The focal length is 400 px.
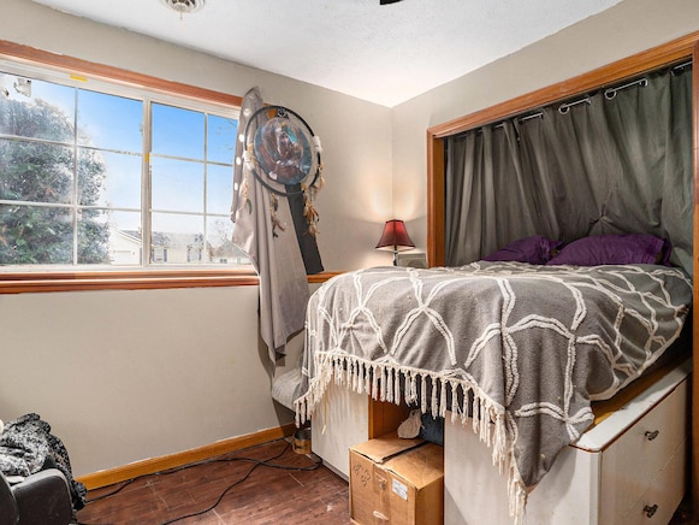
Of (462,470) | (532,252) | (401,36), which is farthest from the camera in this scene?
(532,252)

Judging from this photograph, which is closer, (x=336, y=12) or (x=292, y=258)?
(x=336, y=12)

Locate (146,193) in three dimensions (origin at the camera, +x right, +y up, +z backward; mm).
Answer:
(-1137, 386, -2227)

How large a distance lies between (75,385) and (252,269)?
1.09 metres

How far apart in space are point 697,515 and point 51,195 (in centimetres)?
329

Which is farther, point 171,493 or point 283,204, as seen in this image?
point 283,204

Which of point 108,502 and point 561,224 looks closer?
point 108,502

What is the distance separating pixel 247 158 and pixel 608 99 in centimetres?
219

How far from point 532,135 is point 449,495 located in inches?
92.3

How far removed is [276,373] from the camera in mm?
2569

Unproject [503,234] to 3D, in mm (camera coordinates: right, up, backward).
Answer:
(1123, 207, -2981)

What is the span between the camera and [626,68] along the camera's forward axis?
1978 mm

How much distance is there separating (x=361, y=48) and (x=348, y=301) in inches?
60.6

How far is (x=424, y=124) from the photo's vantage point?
3.01 metres

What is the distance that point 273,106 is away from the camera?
2.58m

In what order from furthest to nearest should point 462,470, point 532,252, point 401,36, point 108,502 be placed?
point 532,252 > point 401,36 > point 108,502 > point 462,470

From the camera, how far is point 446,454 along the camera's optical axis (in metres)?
1.54

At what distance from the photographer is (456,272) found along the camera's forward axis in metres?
2.05

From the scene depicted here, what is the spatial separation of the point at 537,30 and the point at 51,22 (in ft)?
8.12

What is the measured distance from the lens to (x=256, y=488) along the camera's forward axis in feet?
6.56

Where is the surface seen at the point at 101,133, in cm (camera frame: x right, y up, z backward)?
(-131, 68, -210)

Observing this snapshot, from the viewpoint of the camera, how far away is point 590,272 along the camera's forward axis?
1.76 m

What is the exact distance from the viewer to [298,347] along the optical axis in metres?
2.66
